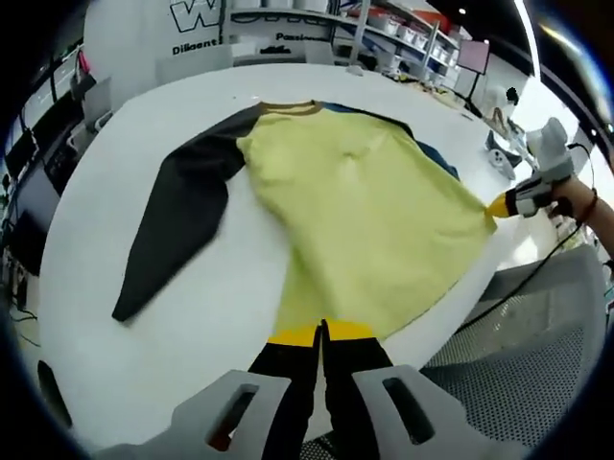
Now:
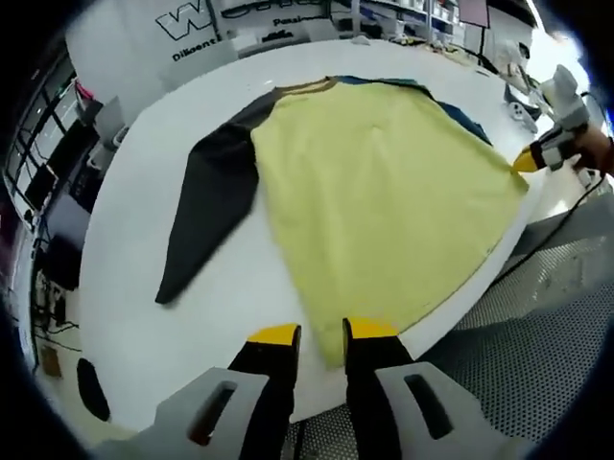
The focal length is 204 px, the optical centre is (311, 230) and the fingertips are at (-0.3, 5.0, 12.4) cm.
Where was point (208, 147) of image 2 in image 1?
[184, 155]
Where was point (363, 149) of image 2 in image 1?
[341, 175]
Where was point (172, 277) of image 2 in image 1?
[130, 292]
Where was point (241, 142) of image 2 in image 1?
[217, 156]
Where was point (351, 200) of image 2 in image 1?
[324, 222]
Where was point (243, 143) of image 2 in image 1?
[219, 157]
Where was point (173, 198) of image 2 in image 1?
[139, 205]
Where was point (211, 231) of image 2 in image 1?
[173, 250]
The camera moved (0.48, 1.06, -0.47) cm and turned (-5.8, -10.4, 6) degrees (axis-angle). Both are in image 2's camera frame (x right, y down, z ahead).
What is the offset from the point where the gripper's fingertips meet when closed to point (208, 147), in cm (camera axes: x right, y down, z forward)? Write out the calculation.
Match in image 1: (184, 155)
Lens distortion: too large to triangulate
Estimated depth ≈ 26.0 cm
Right of the camera ≈ -15.5 cm
Down from the camera ≈ -12.5 cm
Offset = (right, down, depth) - fingertips = (-15.5, -12.5, 26.0) - (-0.3, 5.0, 12.4) = (-15.2, -17.5, 13.6) cm
Would closing now pinch that exact spot? no
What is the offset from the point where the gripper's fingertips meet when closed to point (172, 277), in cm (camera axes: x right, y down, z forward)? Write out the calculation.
Match in image 1: (130, 292)
Lens distortion: too large to triangulate
Estimated depth ≈ 16.5 cm
Right of the camera ≈ -13.9 cm
Down from the camera ≈ 4.7 cm
Offset = (right, down, depth) - fingertips = (-13.9, 4.7, 16.5) - (-0.3, 5.0, 12.4) = (-13.6, -0.3, 4.1) cm
Would closing now pinch that exact spot? no
